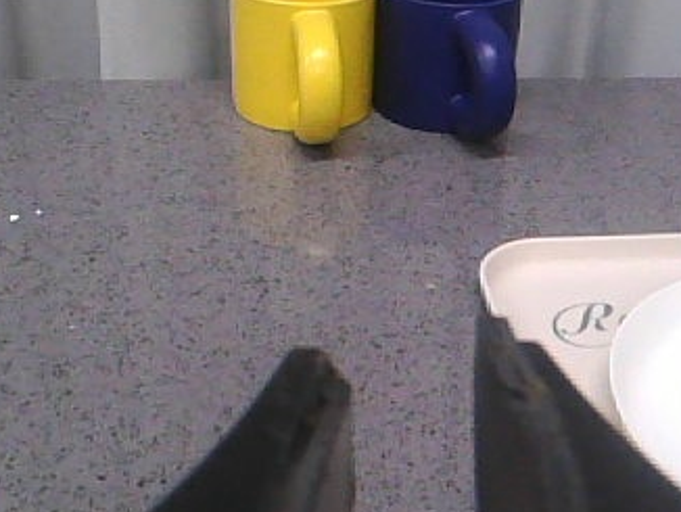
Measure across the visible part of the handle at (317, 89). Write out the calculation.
Actual span ≈ 7.4 cm
Edges: (316, 11), (319, 142)
Apparent span = √((319 - 316)² + (142 - 11)²) = 131 px
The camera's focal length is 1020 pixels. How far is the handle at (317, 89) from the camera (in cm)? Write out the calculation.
Distance = focal length · actual span / apparent span = 1020 · 7.4 / 131 = 57.6 cm
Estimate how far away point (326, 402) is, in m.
0.101
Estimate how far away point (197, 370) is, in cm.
40.8
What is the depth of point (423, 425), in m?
0.386
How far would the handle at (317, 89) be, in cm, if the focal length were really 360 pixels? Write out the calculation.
Distance = focal length · actual span / apparent span = 360 · 7.4 / 131 = 20.3 cm
